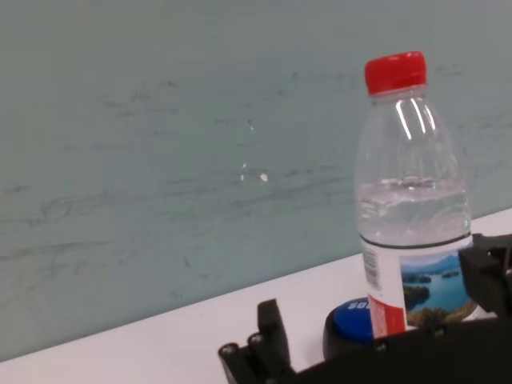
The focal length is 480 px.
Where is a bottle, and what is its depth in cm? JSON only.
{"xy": [411, 194], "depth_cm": 25.8}
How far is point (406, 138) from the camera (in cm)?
26.0
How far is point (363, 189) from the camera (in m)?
0.275
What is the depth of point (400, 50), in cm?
58.8
